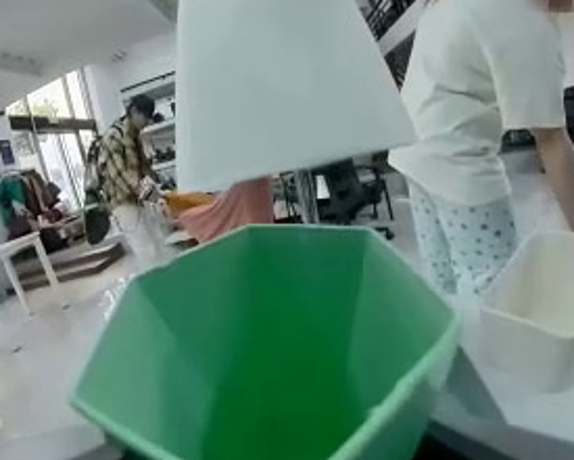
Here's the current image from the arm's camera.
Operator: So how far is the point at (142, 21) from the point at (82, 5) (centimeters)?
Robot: Around 88.9 cm
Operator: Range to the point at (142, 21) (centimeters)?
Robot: Around 331.6 cm
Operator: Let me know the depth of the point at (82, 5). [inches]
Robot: Around 99.3 in
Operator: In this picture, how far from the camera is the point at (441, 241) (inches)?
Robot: Around 38.5 in
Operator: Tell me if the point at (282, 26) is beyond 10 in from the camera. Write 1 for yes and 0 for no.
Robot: 0
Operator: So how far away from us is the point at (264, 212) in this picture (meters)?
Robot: Around 2.270 m
